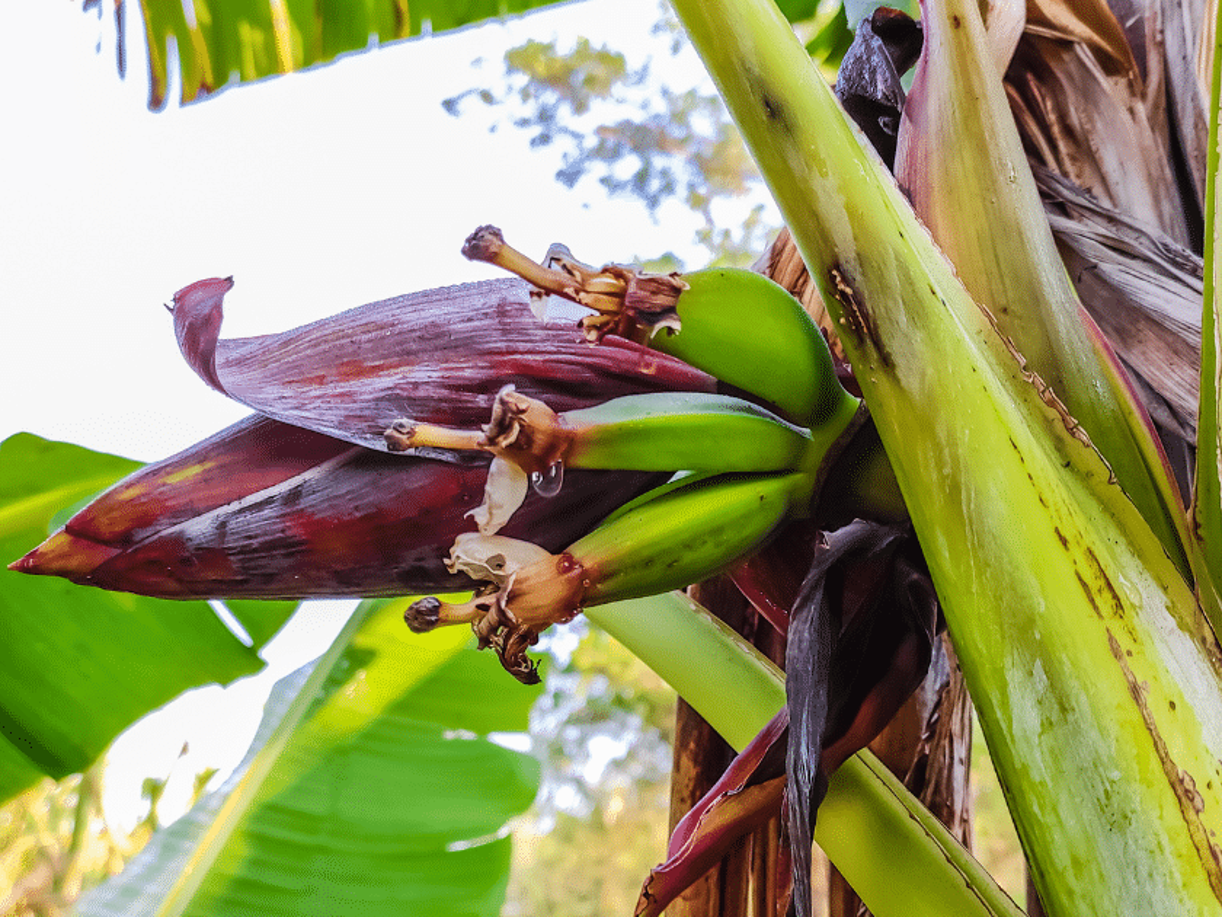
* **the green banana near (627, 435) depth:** 326 millimeters.
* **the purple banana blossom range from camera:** 355 millimeters.
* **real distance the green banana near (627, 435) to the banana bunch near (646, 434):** 7 millimeters.
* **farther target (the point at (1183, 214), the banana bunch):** The point at (1183, 214).
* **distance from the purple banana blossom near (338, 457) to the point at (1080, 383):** 221 millimeters.
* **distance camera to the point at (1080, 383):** 346 millimeters.
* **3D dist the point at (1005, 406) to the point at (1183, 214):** 255 millimeters.
